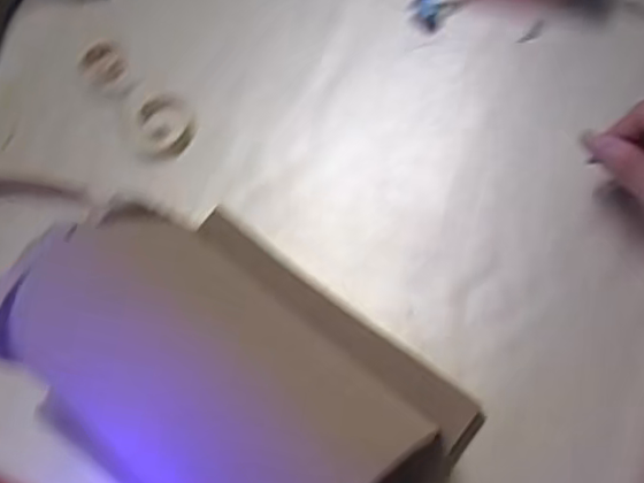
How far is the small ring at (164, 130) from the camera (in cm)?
49.6
